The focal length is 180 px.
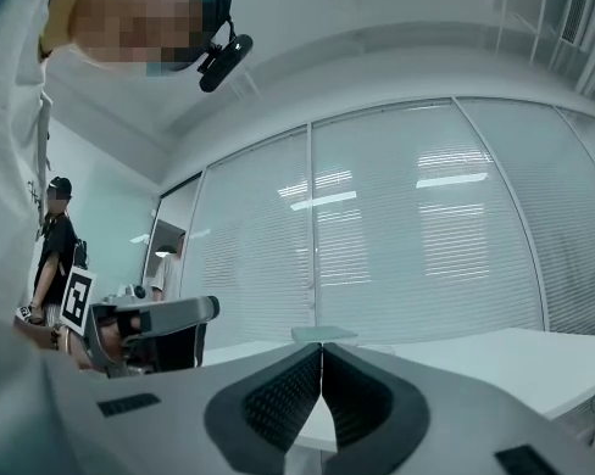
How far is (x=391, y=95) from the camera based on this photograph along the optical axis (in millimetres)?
1095

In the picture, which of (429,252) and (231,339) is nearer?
(429,252)

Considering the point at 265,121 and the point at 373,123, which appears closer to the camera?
the point at 373,123

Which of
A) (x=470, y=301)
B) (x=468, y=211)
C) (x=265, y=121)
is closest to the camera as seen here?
(x=470, y=301)

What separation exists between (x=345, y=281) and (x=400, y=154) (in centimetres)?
80.4

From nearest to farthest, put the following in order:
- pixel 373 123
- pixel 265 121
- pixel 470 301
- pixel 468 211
1. pixel 470 301
2. pixel 468 211
3. pixel 373 123
4. pixel 265 121

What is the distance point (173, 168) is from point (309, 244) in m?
2.275

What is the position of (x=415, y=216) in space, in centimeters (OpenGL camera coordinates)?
(56.5, 11.1, -77.8)

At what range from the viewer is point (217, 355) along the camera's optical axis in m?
0.590

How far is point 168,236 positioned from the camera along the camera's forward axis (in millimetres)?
2067

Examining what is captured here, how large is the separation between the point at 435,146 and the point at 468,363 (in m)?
1.101

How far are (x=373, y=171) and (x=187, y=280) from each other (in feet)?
4.972

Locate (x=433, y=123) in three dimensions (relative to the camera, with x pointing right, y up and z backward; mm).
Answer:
(848, 766, -895)

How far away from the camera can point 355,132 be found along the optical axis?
1126 millimetres

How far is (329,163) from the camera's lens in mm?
1113

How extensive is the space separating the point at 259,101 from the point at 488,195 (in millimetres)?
2248

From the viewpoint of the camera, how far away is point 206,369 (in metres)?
0.068

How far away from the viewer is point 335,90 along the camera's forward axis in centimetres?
136.4

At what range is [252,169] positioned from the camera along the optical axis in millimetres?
1415

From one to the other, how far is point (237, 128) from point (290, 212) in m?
1.338

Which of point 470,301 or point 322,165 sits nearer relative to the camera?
point 470,301

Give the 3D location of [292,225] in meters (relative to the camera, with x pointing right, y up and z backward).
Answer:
(-0.033, 0.068, -1.069)

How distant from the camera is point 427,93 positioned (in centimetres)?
97.1
